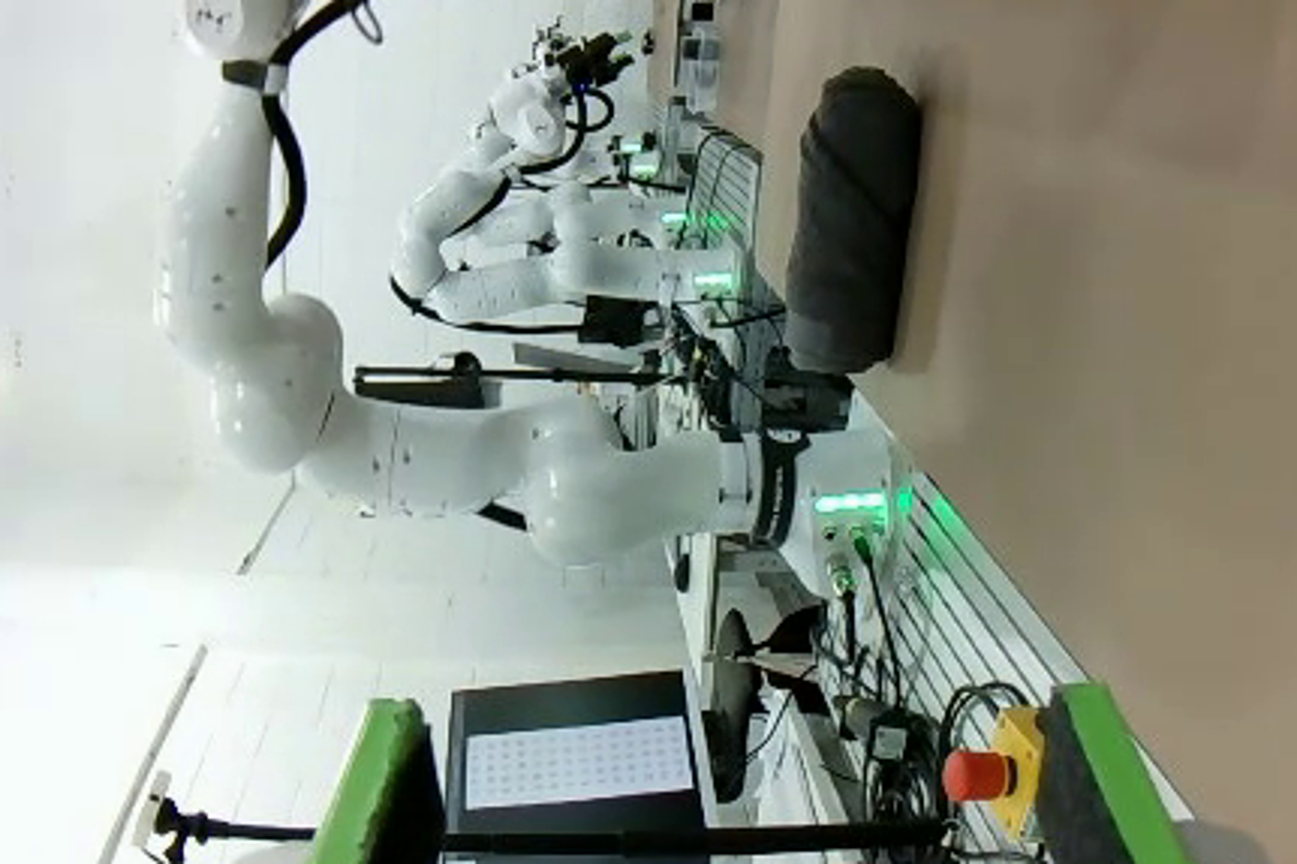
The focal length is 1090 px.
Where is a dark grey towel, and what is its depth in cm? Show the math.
Position in the image: (865, 127)
Endpoints: (837, 370), (869, 71)
Apparent size = sqrt((869 - 837)^2 + (370 - 71)^2) = 301 px
True size: about 21.0 cm
Distance from the camera = focal length * true size / apparent size = 1090 * 21.0 / 301 = 76.0 cm
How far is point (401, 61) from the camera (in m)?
4.536
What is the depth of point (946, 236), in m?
0.683
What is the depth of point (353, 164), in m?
4.659
